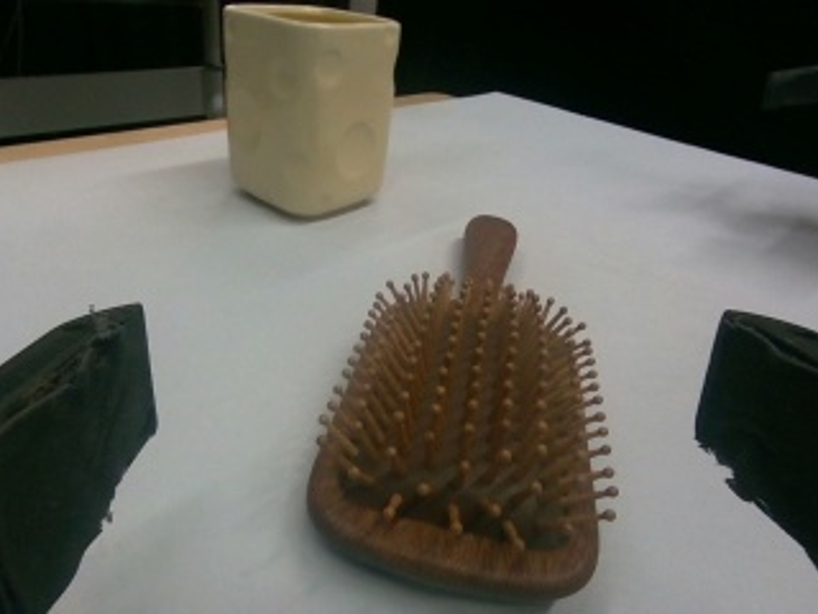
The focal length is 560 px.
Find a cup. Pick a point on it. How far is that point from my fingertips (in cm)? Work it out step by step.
Where the fingertips would meet: at (420, 344), depth ≈ 11.4 cm
Cup: at (310, 55), depth ≈ 28.7 cm
Forward = object depth - fingertip depth = 28.7 - 11.4 = 17.3 cm
Right of the fingertips ≈ -4.2 cm
Down from the fingertips ≈ -13.8 cm
Straight-line distance = sqrt(forward^2 + right^2 + down^2) = sqrt(17.3^2 + (-4.2)^2 + (-13.8)^2) = 22.5 cm
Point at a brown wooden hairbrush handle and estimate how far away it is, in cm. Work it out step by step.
Location: (492, 234)
Opposite edges: (462, 243), (512, 256)
Span in pixels = sqrt((512 - 462)^2 + (256 - 243)^2) = 52 px
True span ≈ 2.7 cm
Depth = focal length * true span / span in pixels = 560 * 2.7 / 52 = 29.1 cm
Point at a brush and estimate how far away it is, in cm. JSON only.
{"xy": [453, 492], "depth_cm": 14.9}
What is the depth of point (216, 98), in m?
1.916
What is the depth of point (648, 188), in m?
0.464
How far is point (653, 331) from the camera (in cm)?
27.8
